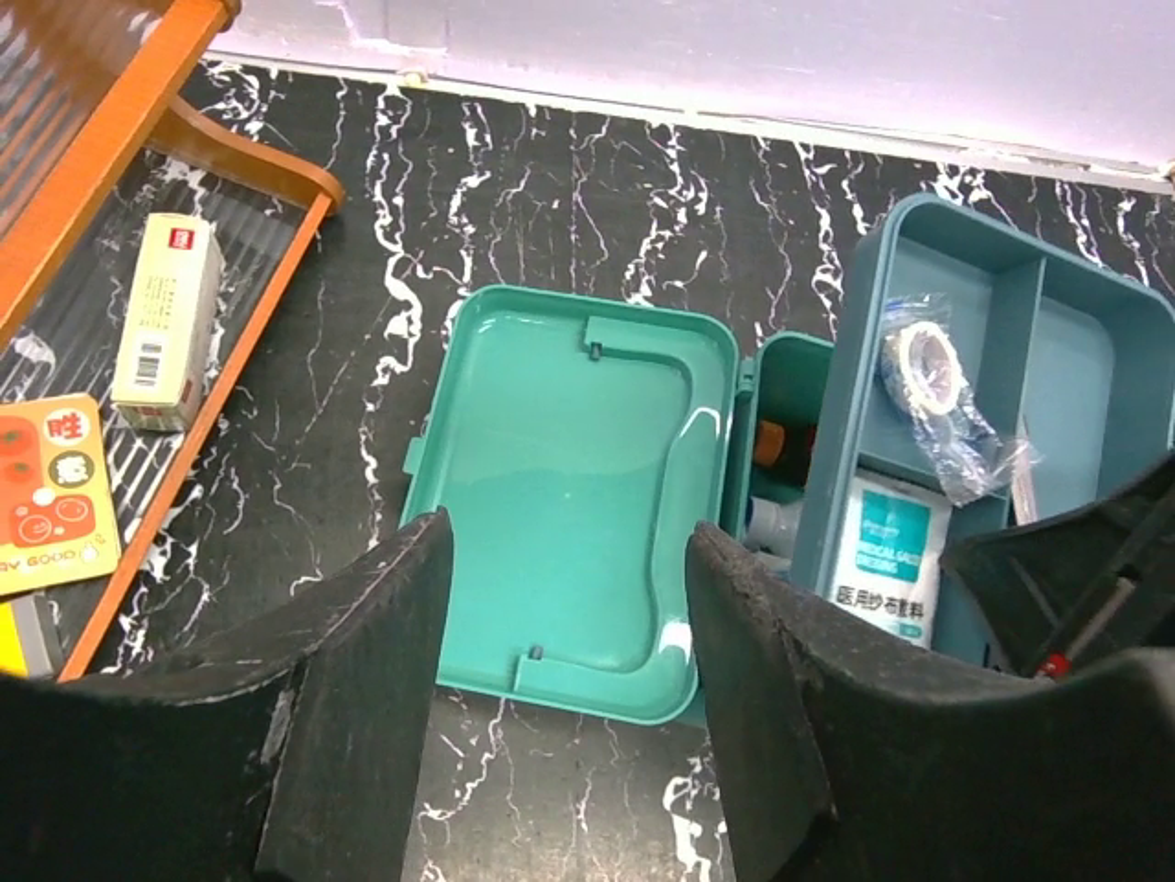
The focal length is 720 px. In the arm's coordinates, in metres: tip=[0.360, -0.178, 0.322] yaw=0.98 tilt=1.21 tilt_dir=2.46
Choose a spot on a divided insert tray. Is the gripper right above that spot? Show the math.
Divided insert tray: at (1056, 350)
Where the gripper would land: (466, 628)
Gap right in the picture: about 0.247 m
Gap up in the picture: about 0.117 m
Picture right, in the arm's axes = (cos(yaw), sin(yaw)) = (cos(0.98), sin(0.98)) = (0.557, 0.830)
Picture up, in the arm's axes = (-sin(yaw), cos(yaw)) = (-0.830, 0.557)
Move = gap right * picture right + gap up * picture up = 0.247 * (0.557, 0.830) + 0.117 * (-0.830, 0.557) = (0.040, 0.270) m
New position = tip + move = (0.360, -0.178) + (0.040, 0.270) = (0.400, 0.092) m
Length of the move = sqrt(0.040^2 + 0.270^2) = 0.273 m
Lined up (within 0.02 m)? 0.273 >= 0.02, so no
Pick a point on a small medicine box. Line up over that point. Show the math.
Small medicine box: at (166, 313)
Where the gripper would land: (466, 628)
Gap right in the picture: about -0.173 m
Gap up in the picture: about 0.162 m
Picture right, in the arm's axes = (cos(yaw), sin(yaw)) = (cos(0.98), sin(0.98)) = (0.557, 0.830)
Picture up, in the arm's axes = (-sin(yaw), cos(yaw)) = (-0.830, 0.557)
Move = gap right * picture right + gap up * picture up = -0.173 * (0.557, 0.830) + 0.162 * (-0.830, 0.557) = (-0.231, -0.053) m
New position = tip + move = (0.360, -0.178) + (-0.231, -0.053) = (0.129, -0.231) m
Length of the move = sqrt((-0.231)^2 + (-0.053)^2) = 0.237 m
Lined up before moving (within 0.02 m)? 0.237 >= 0.02, so no
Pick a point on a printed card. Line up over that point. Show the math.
Printed card: at (46, 497)
Where the gripper would land: (466, 628)
Gap right in the picture: about -0.229 m
Gap up in the picture: about 0.067 m
Picture right, in the arm's axes = (cos(yaw), sin(yaw)) = (cos(0.98), sin(0.98)) = (0.557, 0.830)
Picture up, in the arm's axes = (-sin(yaw), cos(yaw)) = (-0.830, 0.557)
Move = gap right * picture right + gap up * picture up = -0.229 * (0.557, 0.830) + 0.067 * (-0.830, 0.557) = (-0.183, -0.153) m
New position = tip + move = (0.360, -0.178) + (-0.183, -0.153) = (0.177, -0.331) m
Length of the move = sqrt((-0.183)^2 + (-0.153)^2) = 0.239 m
Lined up before moving (within 0.02 m)? 0.239 >= 0.02, so no
